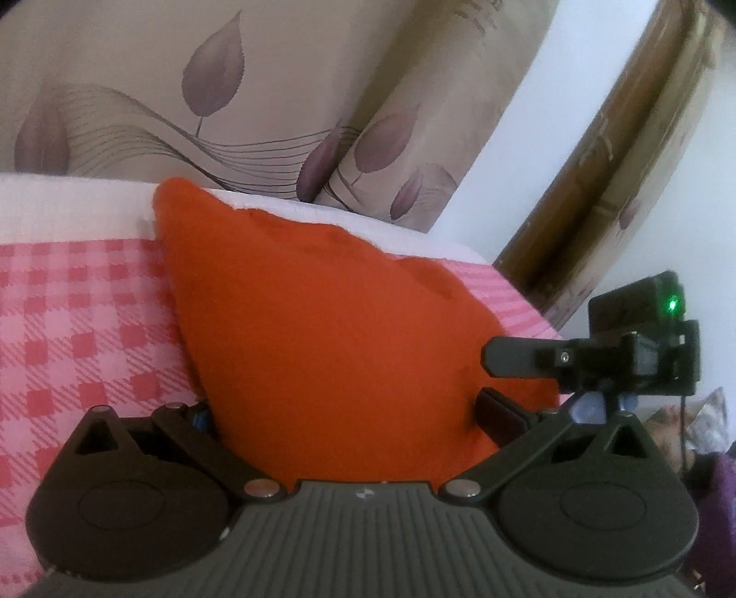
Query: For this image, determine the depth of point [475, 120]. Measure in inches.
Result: roughly 15.5 in
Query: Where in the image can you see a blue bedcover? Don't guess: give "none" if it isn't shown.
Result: none
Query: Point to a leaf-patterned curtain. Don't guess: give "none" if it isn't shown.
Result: [258, 92]
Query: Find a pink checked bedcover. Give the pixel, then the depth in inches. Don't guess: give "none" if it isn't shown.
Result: [83, 322], 4.8 in
